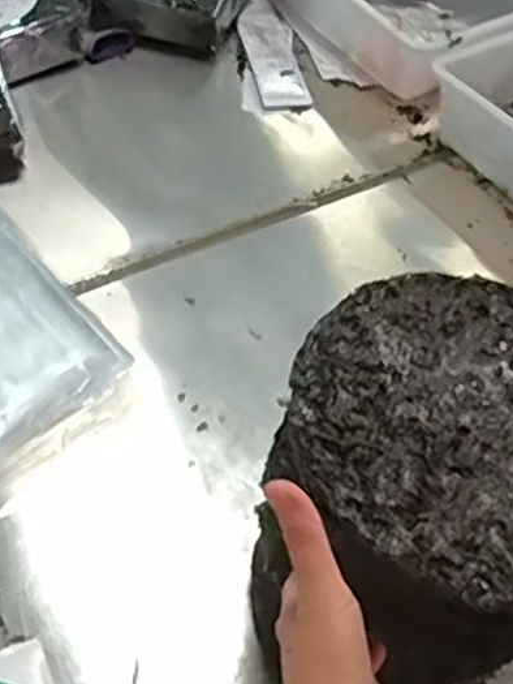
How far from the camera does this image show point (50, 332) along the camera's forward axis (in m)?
0.847

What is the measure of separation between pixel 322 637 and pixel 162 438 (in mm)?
428

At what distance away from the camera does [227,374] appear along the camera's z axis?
0.833 meters

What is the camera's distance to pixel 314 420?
1.424 ft

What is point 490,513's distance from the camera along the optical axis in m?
0.416

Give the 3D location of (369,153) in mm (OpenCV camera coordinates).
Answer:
(154, -260, 1098)

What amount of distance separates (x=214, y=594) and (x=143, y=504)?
0.336ft

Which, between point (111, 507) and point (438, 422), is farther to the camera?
point (111, 507)

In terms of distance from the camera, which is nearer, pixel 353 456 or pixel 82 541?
pixel 353 456

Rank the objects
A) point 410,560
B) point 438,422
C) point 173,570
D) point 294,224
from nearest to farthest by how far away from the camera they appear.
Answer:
1. point 410,560
2. point 438,422
3. point 173,570
4. point 294,224

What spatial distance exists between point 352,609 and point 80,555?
1.285ft

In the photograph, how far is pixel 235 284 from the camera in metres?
0.898

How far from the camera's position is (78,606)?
0.688m

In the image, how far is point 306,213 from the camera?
978 millimetres

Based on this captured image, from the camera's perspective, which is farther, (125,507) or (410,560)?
(125,507)

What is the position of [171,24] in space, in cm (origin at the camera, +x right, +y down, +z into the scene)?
(-12.4, -46.1, 114.1)

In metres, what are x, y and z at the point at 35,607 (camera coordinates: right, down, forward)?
(-0.183, 0.219, 0.682)

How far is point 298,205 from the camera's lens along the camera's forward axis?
992mm

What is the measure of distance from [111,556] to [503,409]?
399mm

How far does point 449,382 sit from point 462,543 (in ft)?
0.311

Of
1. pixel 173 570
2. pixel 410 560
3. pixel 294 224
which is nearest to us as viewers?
pixel 410 560

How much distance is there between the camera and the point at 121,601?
27.43 inches

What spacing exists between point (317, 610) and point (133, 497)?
39.6cm
